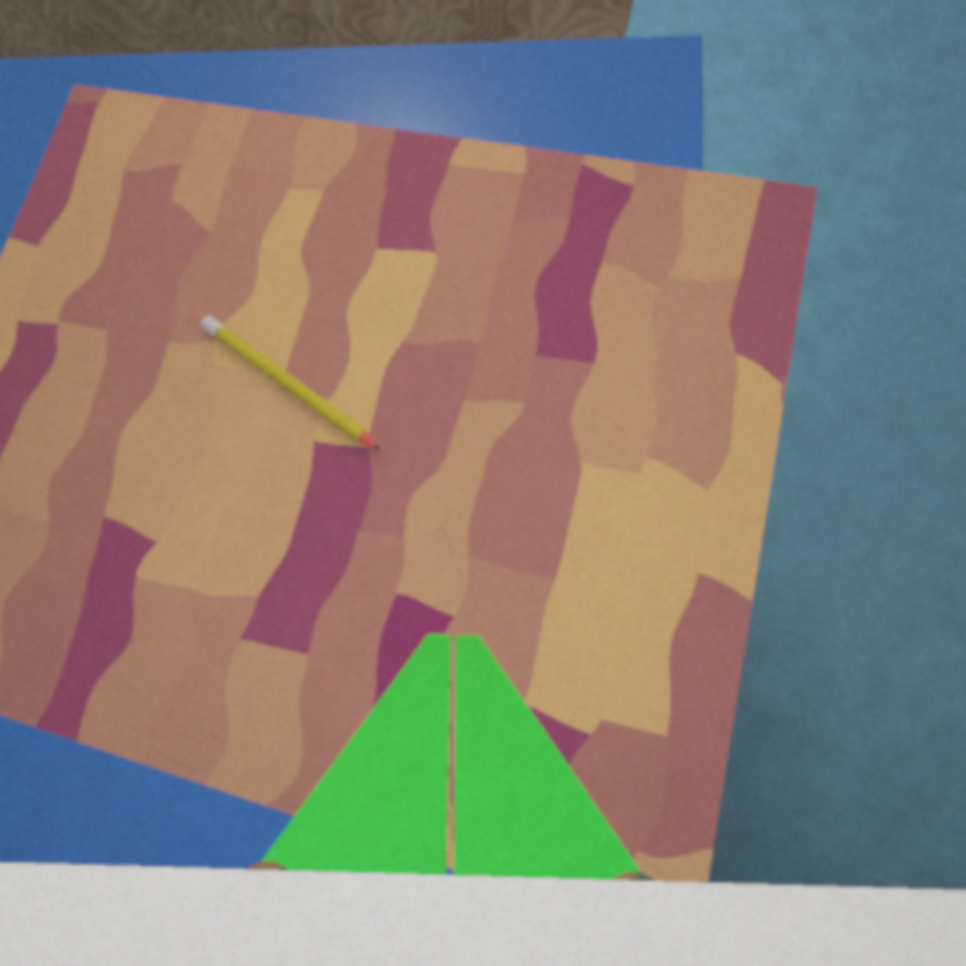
> Along the gripper's pointing direction, would the pen lie beyond a 5.8 centimeters advance? Format: JSON
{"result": true}
> Check whether pixel x=75, y=799 sits less than 40 centimeters away from the jaw tips. Format: JSON
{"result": true}
> If the end effector should aim straight at the pen, what in-plane move is needed (centimeters)? Format: JSON Count left and down as positive.
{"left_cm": 8.1, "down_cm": -7.2}
> To grab pixel x=234, y=288, do I steer left or right? Format: JSON
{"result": "left"}
> Quick check: fingertips to pixel x=234, y=288, along the approach axis, how far (centimeters)? Format: JSON
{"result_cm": 15.9}
> Does the end effector need a leftward or rightward shift to align with pixel x=610, y=196? Format: JSON
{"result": "right"}
> What is the remaining forward travel for the fingers to reach pixel x=610, y=196 (centimeters)? Format: JSON
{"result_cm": 15.8}
